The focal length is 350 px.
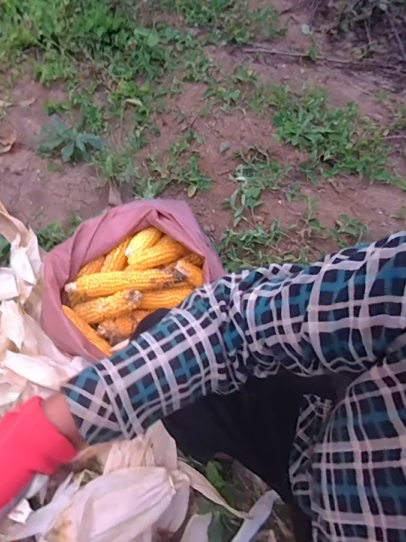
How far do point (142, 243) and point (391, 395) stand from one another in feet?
2.016

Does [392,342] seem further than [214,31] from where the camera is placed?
No

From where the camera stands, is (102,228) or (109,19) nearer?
(102,228)

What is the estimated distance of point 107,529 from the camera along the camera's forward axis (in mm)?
617

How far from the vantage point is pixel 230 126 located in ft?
3.859

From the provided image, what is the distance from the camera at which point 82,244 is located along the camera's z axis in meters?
0.779

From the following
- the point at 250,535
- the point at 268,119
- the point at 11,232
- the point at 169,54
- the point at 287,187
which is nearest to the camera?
the point at 250,535

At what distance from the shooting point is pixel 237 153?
1.127m

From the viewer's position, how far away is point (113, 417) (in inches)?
11.31

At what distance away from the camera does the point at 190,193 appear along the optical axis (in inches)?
43.06

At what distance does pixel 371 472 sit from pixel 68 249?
2.238ft

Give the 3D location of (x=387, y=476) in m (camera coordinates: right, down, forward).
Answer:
(0.128, 0.142, 0.246)

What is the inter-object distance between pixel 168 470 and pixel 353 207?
2.844 feet

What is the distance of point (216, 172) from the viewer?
1110 millimetres

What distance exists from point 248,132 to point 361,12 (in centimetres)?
117.5

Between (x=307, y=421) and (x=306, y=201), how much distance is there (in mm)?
683

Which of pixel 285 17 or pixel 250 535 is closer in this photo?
pixel 250 535

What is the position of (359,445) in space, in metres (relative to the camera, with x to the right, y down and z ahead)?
(0.122, 0.136, 0.276)

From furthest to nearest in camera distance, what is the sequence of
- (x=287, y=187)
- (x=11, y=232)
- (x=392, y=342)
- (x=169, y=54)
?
(x=169, y=54) → (x=287, y=187) → (x=11, y=232) → (x=392, y=342)

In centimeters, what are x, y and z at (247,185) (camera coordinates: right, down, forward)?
(13.3, -25.4, 104.3)

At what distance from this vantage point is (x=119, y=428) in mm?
295

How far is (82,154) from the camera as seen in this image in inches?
47.71

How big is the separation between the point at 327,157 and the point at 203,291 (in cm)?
95.6
